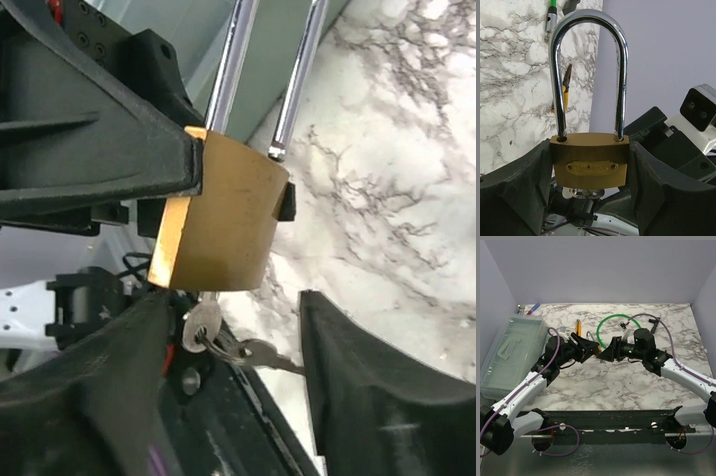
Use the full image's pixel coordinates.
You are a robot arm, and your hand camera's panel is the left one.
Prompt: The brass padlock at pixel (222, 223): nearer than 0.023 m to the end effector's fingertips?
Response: no

